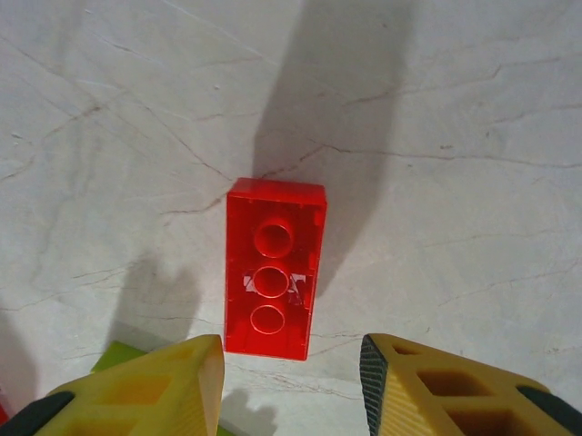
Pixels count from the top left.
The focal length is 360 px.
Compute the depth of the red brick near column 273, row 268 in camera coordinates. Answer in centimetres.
about 12 cm
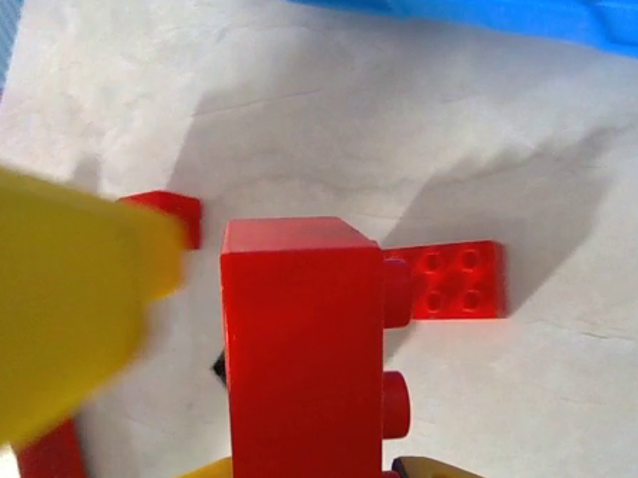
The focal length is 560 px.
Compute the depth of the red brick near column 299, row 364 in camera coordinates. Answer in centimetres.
about 7 cm
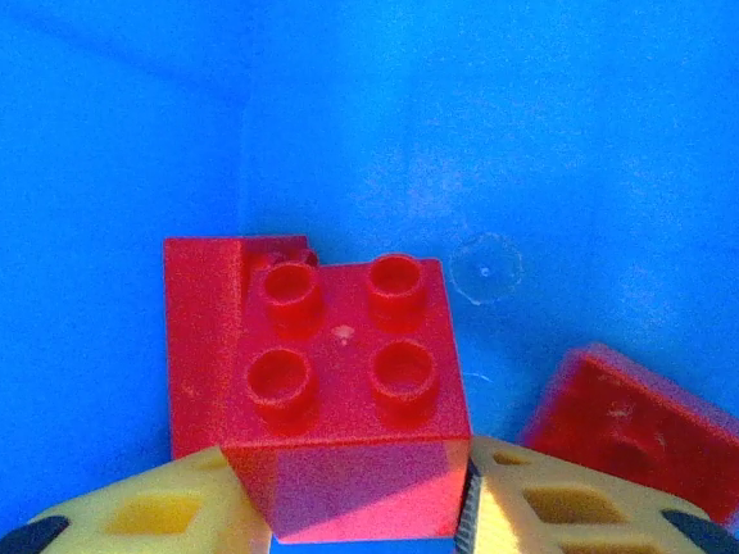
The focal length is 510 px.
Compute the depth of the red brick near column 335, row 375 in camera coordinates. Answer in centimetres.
about 7 cm
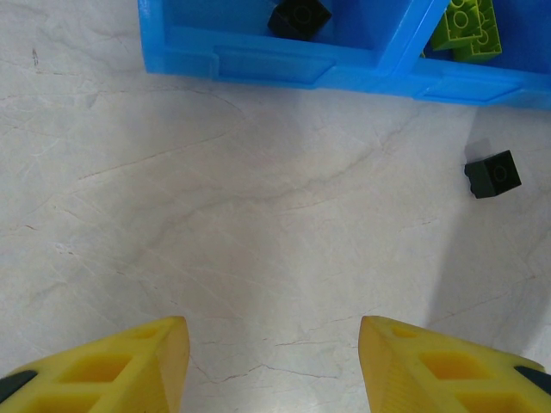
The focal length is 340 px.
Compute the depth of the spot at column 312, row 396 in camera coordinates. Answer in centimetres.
about 24 cm
